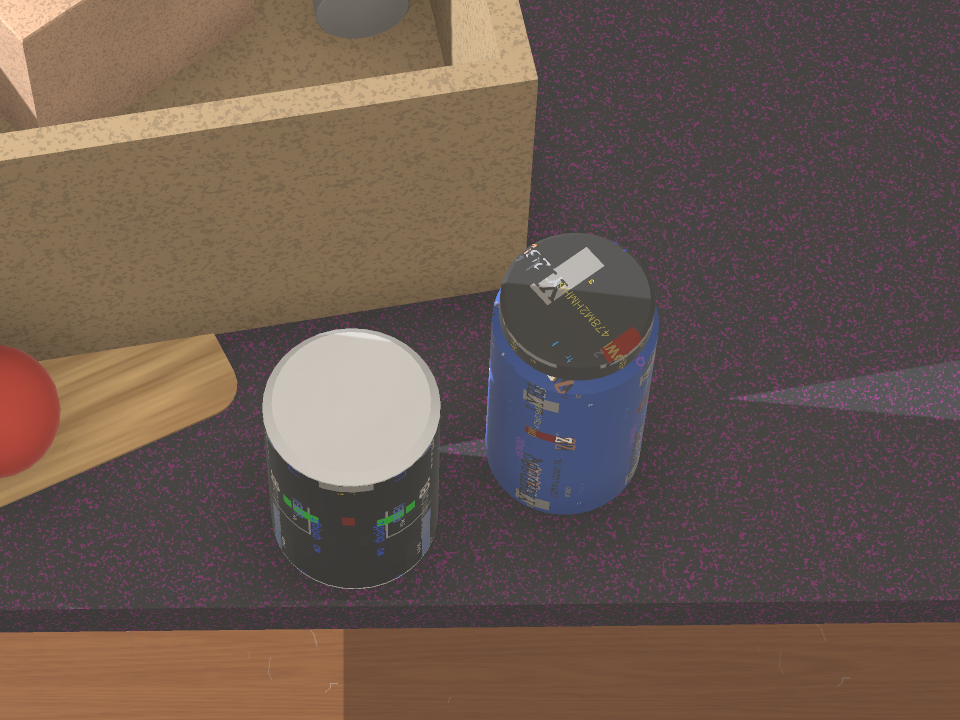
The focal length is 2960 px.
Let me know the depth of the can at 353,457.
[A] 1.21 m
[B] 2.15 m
A
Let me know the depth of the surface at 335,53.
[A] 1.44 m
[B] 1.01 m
A
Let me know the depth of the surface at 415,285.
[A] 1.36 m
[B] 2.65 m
A
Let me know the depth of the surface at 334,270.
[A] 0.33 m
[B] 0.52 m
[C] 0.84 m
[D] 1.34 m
D
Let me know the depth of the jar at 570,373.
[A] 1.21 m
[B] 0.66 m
A
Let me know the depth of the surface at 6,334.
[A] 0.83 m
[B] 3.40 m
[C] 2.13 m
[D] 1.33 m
D
